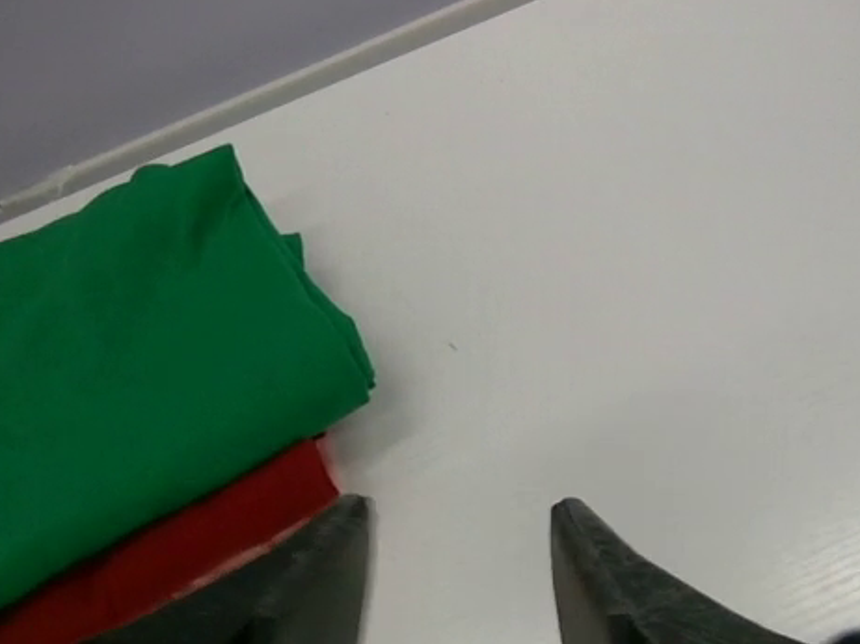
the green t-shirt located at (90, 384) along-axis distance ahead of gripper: 14.8 centimeters
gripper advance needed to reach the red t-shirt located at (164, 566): 7.1 centimeters
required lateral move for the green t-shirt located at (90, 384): Left
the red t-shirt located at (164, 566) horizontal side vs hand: Left
